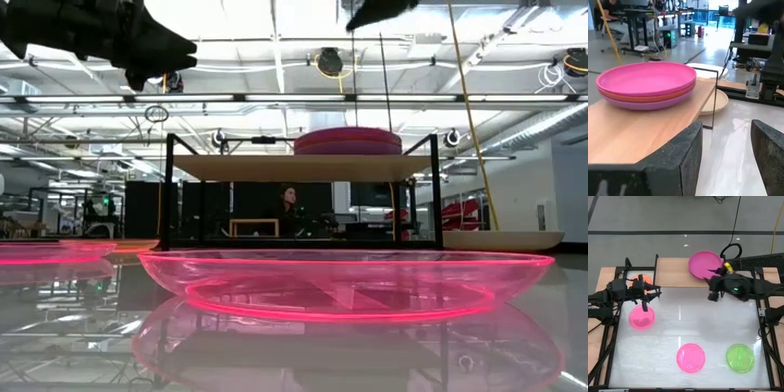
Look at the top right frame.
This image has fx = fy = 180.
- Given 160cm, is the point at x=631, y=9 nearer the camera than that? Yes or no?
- No.
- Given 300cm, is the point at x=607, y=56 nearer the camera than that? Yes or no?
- No.
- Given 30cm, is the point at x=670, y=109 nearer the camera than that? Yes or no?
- No.
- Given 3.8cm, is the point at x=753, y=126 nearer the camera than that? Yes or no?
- No.
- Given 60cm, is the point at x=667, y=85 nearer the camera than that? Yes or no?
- Yes.
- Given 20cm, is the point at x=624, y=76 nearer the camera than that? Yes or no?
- No.
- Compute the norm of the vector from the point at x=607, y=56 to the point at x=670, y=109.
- 409.9cm.
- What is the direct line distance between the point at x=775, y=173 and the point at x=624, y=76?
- 37.9cm.
